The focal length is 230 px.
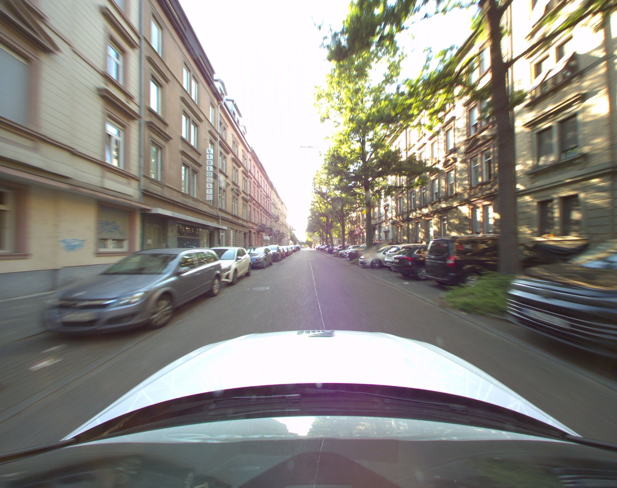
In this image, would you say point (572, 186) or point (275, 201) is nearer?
point (572, 186)

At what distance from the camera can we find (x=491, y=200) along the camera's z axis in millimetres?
14461

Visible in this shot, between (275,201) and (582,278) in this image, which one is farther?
(275,201)

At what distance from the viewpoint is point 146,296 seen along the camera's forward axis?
13.5ft

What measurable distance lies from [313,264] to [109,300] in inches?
572

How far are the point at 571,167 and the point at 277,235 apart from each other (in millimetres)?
52993

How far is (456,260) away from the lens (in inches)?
278

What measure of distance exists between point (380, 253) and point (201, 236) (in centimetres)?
1399

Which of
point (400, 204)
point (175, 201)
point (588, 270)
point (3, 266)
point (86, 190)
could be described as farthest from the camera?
point (400, 204)

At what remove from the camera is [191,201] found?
16553 millimetres

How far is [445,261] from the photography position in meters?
7.23

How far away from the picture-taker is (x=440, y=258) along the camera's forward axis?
739 centimetres

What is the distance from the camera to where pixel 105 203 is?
930 centimetres

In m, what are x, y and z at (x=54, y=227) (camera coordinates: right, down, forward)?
(-8.42, -0.49, 7.53)

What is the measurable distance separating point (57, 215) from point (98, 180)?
80.4 inches

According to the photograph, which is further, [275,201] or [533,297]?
[275,201]

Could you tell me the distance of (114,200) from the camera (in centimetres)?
909

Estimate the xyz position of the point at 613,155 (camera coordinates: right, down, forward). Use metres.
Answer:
(11.51, -3.27, 8.83)

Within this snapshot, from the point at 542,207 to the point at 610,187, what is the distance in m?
2.73

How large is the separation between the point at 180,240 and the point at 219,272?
10.6 m

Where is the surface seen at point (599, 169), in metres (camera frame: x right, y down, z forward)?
(11.19, -2.84, 9.03)

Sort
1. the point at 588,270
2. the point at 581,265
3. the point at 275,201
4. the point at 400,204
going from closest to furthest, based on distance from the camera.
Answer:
1. the point at 588,270
2. the point at 581,265
3. the point at 400,204
4. the point at 275,201

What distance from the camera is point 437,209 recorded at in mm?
20460
